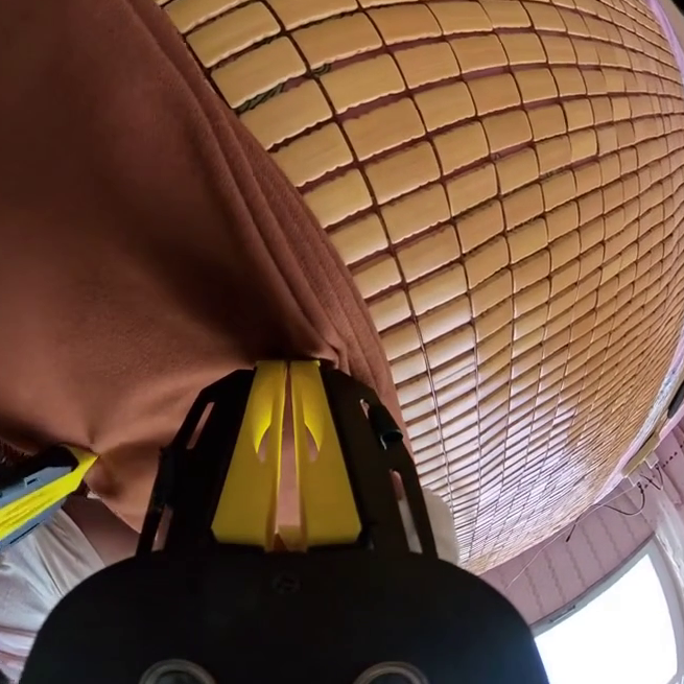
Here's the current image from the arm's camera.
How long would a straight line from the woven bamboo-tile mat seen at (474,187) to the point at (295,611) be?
21.0 cm
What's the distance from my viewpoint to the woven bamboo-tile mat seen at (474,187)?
16.2 cm
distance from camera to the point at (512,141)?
15.1 cm
